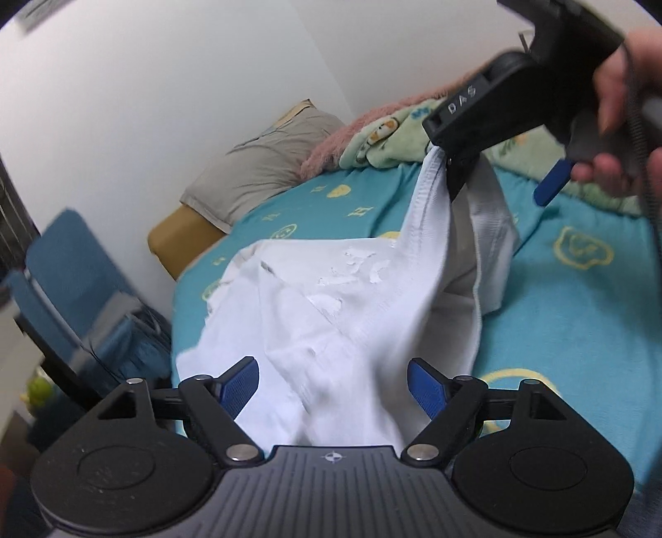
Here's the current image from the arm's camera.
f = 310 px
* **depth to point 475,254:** 0.202 m
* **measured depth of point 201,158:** 1.117 m
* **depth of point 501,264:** 0.207 m
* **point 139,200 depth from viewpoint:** 1.046 m
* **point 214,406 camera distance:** 0.079 m
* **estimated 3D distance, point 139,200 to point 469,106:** 1.288 m
